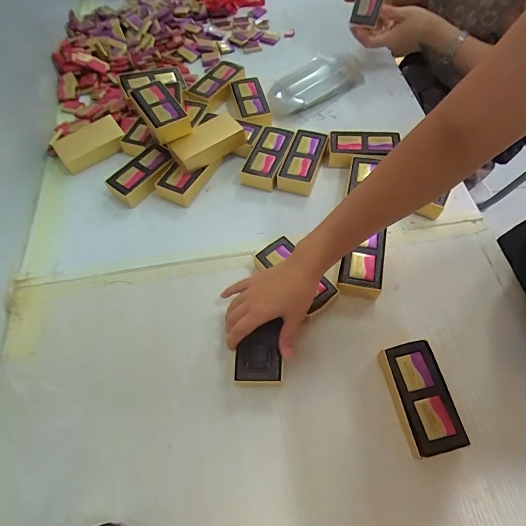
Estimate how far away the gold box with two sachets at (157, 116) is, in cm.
56.6
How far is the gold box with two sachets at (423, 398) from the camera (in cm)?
39.9
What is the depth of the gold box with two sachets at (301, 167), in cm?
58.4
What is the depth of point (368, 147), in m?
0.57
